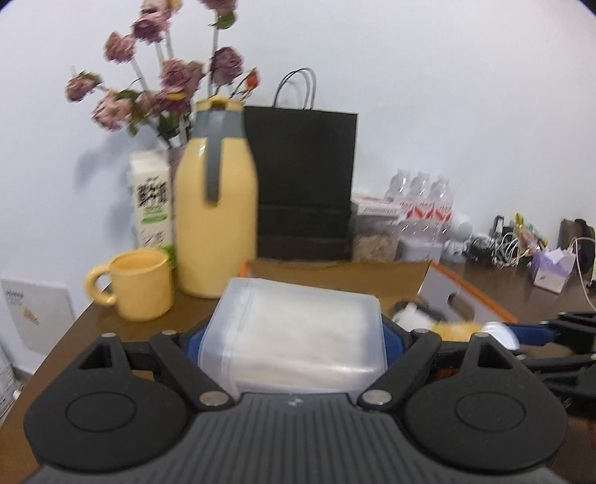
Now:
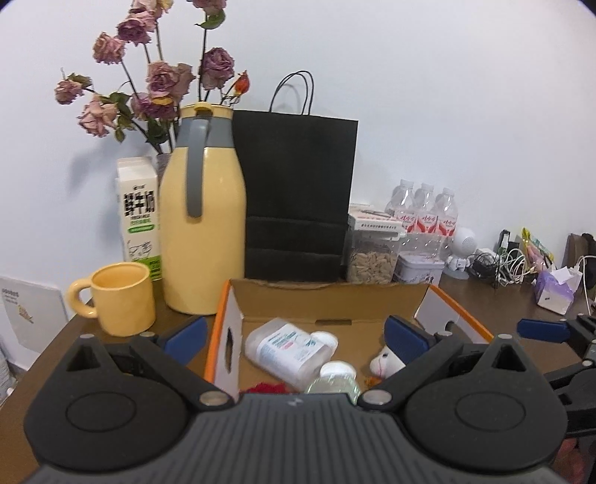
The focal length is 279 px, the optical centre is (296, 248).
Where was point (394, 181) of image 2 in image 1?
[392, 170]
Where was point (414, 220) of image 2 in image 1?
[412, 206]
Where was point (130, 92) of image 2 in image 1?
[140, 89]
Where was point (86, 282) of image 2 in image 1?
[105, 268]
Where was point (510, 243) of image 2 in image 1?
[505, 228]
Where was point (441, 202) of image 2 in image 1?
[437, 189]
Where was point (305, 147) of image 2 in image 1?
[309, 139]
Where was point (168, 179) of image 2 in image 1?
[184, 168]
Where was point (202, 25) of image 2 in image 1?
[215, 25]
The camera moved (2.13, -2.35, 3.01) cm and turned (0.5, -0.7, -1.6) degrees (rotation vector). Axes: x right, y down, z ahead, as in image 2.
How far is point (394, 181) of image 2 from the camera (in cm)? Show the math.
Match in image 1: (392, 170)
Lens distortion: too large to triangulate
Estimated depth ≈ 62.7 cm
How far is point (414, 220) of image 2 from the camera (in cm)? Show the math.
Match in image 1: (412, 206)
Lens distortion: too large to triangulate
Estimated depth ≈ 60.7 cm
